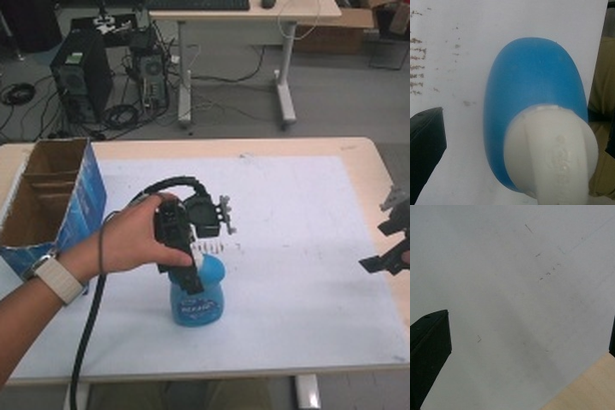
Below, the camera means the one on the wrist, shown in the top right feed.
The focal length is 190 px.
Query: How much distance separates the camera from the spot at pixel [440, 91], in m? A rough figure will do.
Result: The z-distance from the camera to the spot at pixel [440, 91] is 0.24 meters.
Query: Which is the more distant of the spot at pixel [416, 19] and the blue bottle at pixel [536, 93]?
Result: Looking at the spot at pixel [416, 19] and the blue bottle at pixel [536, 93], the one further back is the spot at pixel [416, 19].
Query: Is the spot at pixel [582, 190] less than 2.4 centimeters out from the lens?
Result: no
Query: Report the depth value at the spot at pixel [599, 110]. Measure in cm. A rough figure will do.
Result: The distance from the camera to the spot at pixel [599, 110] is 44 centimeters.
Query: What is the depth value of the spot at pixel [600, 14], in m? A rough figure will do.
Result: Along the camera's viewing axis, the spot at pixel [600, 14] is 0.24 meters out.
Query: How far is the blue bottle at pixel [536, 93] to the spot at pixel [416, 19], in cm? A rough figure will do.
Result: The blue bottle at pixel [536, 93] and the spot at pixel [416, 19] are 22 centimeters apart.
